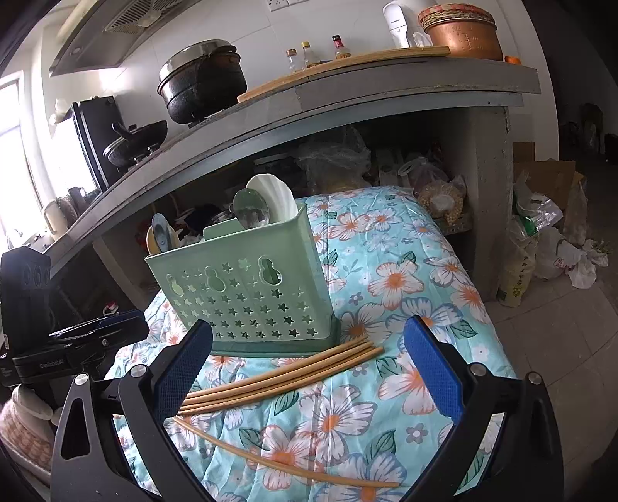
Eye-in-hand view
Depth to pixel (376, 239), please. approx. 34.4 centimetres
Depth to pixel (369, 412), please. approx. 16.2 centimetres
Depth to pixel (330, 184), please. approx. 67.0 centimetres
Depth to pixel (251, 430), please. approx. 17.5 centimetres
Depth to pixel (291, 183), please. approx. 93.0 centimetres
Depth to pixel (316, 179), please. approx. 67.0 centimetres
